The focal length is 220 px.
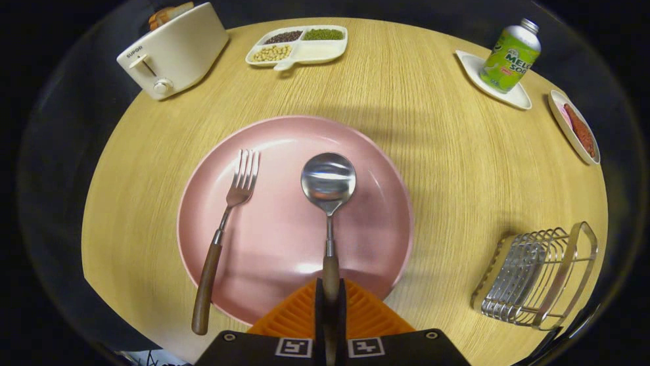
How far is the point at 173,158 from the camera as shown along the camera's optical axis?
0.237 meters

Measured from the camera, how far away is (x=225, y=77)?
0.948ft

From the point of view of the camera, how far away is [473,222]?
178 millimetres

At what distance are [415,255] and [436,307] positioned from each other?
2.65 inches

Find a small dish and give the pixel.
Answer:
(575, 127)

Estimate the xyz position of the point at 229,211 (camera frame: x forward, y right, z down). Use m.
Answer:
(0.184, -0.089, 0.030)

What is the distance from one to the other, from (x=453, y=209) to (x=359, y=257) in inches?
4.27

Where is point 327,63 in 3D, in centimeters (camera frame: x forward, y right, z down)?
(27.7, 0.2, -20.6)

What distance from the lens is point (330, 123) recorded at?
19.5 cm

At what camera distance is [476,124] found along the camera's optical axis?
0.217 m

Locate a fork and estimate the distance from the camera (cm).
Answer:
(209, 278), 14.1 cm

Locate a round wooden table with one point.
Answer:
[464,166]

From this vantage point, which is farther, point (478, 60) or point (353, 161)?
point (478, 60)

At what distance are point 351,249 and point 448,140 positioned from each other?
174 millimetres

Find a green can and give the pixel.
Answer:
(510, 57)

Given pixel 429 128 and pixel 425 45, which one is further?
pixel 425 45

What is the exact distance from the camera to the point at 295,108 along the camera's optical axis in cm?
24.5

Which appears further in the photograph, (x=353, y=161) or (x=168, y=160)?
(x=168, y=160)

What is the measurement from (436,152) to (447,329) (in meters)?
0.219

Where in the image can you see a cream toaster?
[173,51]

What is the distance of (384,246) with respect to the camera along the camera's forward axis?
167mm

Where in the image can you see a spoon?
(328,212)

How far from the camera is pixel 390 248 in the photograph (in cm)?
16.3
